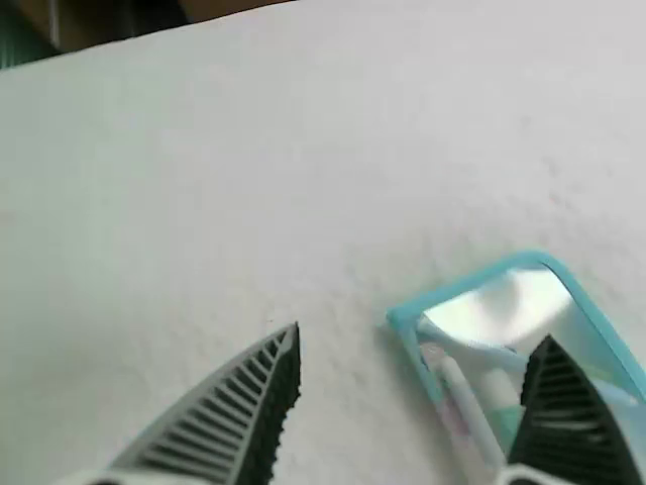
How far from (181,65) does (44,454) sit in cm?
26.9

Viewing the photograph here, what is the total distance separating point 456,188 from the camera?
317 mm

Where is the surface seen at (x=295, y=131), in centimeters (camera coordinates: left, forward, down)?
(1.2, 32.1, -7.3)

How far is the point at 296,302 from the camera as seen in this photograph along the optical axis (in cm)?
29.9

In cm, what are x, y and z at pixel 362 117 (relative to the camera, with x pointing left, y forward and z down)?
(-3.6, 32.4, -8.4)

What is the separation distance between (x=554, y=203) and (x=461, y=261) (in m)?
0.077

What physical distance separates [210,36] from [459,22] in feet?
0.601

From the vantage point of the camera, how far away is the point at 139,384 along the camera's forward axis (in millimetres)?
289

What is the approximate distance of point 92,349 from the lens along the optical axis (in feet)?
0.961

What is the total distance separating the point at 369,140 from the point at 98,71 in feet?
0.652

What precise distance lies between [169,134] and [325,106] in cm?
11.1

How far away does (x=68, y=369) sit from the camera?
29.1 centimetres

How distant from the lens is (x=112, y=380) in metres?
0.290

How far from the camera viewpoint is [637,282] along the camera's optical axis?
30.8 centimetres

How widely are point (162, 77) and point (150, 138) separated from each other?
47 mm

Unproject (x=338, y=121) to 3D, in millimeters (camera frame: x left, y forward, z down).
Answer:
(-19, 324, -81)

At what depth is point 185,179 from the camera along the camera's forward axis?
0.313 m

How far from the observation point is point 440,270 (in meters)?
0.306
